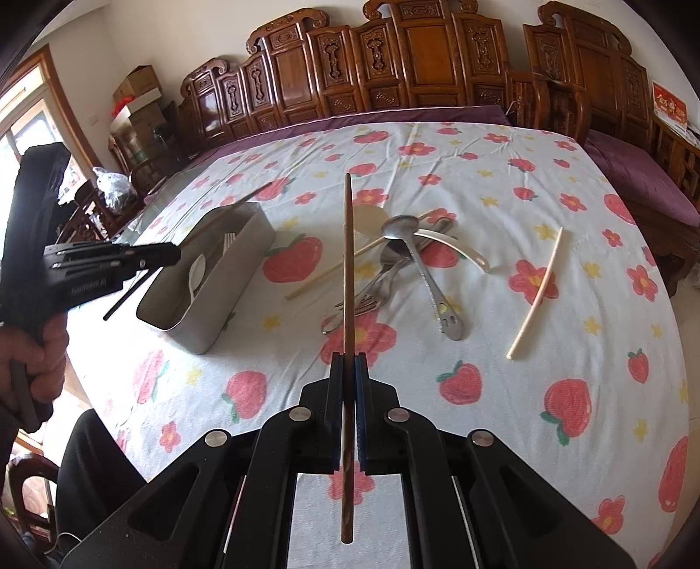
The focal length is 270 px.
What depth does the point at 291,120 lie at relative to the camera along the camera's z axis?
4.016 ft

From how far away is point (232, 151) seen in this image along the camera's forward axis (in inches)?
47.66

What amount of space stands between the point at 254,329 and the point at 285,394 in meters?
0.084

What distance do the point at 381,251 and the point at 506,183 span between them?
226 millimetres

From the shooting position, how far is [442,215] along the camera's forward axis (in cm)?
30.4

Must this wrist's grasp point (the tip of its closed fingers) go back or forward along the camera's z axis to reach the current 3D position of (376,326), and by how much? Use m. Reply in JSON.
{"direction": "forward", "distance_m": 0.107}

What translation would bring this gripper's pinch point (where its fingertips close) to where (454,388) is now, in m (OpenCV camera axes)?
(0.079, 0.034, 0.056)

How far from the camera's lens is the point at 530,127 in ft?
1.766

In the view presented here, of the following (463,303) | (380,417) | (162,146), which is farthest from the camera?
(162,146)

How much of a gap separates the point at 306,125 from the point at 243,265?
1120mm

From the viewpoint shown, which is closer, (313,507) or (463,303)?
(313,507)

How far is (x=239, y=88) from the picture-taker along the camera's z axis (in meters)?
1.162

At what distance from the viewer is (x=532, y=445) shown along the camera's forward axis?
0.138 meters

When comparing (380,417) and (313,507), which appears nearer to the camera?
(380,417)

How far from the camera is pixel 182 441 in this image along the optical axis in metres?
0.204

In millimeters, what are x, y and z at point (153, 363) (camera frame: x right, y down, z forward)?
(-255, 90, 277)

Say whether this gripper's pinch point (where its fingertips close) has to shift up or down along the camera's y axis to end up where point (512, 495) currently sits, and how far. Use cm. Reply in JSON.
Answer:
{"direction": "down", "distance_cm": 1.8}

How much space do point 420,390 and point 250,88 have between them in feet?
5.632

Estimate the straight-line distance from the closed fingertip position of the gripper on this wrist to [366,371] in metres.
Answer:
0.026

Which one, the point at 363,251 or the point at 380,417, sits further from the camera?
the point at 363,251

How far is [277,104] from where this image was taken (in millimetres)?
1182

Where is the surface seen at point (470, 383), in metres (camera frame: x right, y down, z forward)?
(0.093, 0.067, 0.183)

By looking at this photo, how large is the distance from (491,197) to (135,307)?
23.36 inches

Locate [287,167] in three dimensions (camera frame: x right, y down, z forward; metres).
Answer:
(-0.130, -0.273, 0.520)

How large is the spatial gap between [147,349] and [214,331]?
144 mm

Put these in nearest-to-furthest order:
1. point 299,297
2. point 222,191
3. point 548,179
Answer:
point 299,297 < point 548,179 < point 222,191

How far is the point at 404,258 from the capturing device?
274mm
